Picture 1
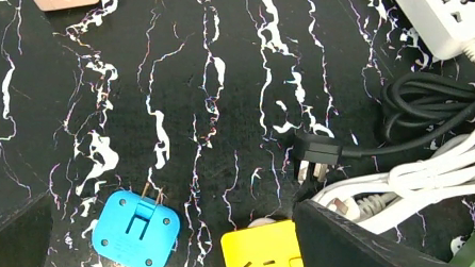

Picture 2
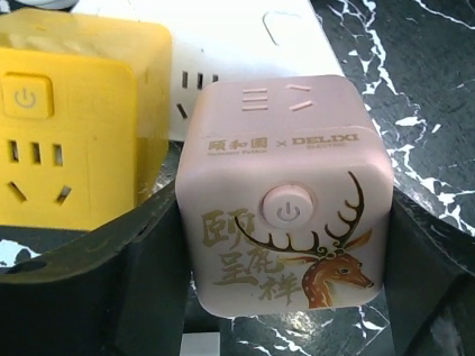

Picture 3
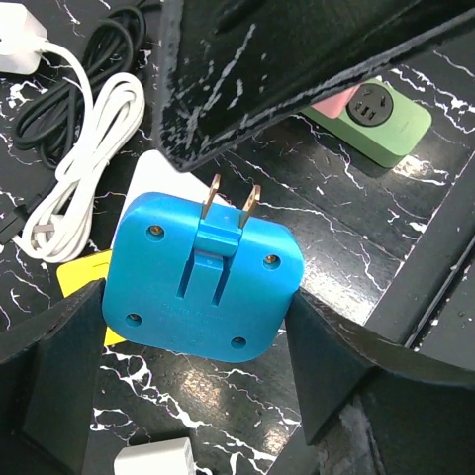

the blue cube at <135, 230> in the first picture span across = 66 mm
